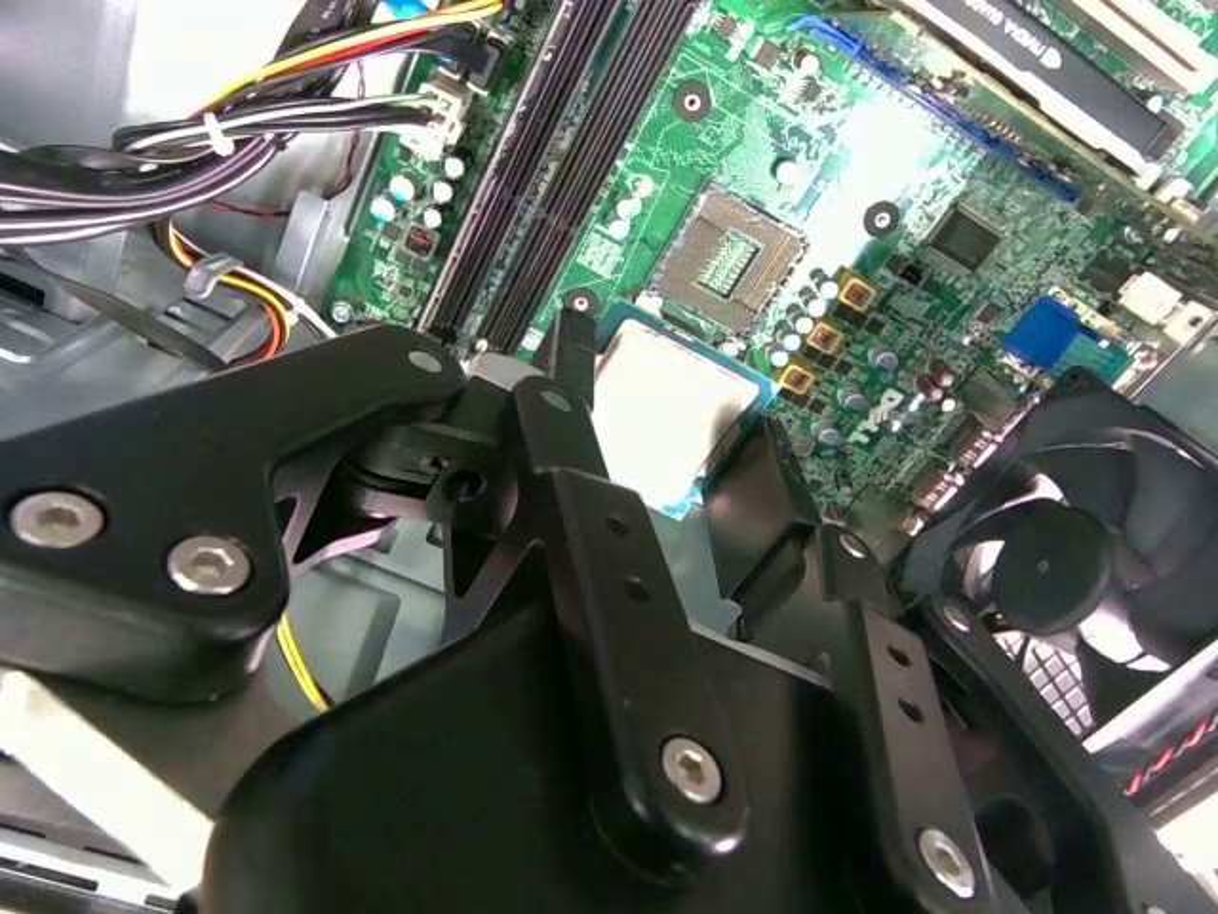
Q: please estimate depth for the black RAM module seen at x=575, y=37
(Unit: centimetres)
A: 22.1 cm
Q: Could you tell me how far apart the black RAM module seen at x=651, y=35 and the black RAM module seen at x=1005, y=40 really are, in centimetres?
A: 10.0 cm
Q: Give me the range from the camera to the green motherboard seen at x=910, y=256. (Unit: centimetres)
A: 25.9 cm
